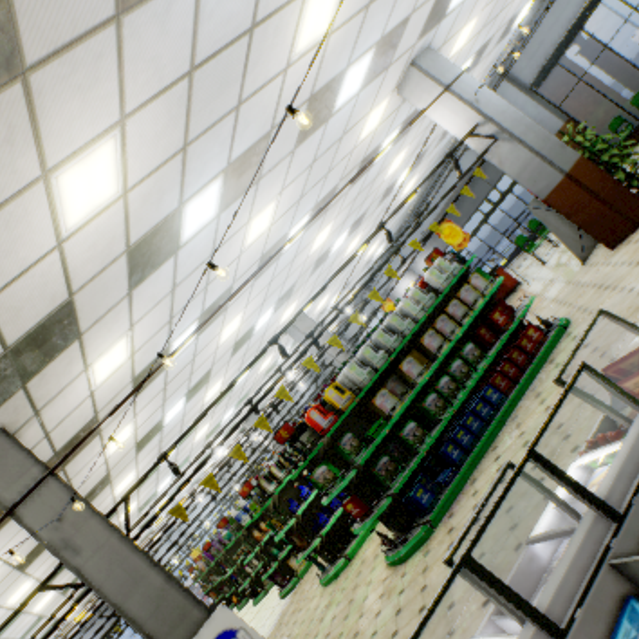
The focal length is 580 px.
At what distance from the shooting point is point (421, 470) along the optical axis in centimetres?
864

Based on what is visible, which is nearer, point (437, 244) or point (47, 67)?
point (47, 67)

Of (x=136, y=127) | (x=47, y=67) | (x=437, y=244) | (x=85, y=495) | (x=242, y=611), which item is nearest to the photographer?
(x=47, y=67)

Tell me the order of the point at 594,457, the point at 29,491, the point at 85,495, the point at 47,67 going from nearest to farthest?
the point at 594,457 → the point at 47,67 → the point at 29,491 → the point at 85,495

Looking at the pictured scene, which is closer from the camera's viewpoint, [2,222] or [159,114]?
[2,222]

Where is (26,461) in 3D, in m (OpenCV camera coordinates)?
(-3.46, 1.66, 6.27)

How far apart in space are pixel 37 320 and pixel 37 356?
0.64 meters

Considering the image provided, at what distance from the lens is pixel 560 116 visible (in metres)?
21.8

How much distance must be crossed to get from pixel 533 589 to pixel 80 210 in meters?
4.72

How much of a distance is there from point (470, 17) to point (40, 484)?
12372 mm

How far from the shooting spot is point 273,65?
7008 millimetres

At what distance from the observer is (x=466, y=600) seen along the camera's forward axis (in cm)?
518

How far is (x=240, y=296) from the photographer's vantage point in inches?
474

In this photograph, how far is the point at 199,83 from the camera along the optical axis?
5.87 m

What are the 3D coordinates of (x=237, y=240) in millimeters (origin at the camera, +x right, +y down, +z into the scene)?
(-1384, -1196, 9649)

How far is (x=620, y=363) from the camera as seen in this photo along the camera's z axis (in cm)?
366

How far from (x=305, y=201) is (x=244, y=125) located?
4.43 metres

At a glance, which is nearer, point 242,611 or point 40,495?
point 40,495

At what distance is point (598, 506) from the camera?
8.39 feet

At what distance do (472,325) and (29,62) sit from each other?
7971 millimetres

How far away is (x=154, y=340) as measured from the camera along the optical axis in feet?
30.1

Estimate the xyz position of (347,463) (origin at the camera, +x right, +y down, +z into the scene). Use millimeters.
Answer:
(389, 2148, 8367)

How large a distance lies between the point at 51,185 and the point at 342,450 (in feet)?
16.7
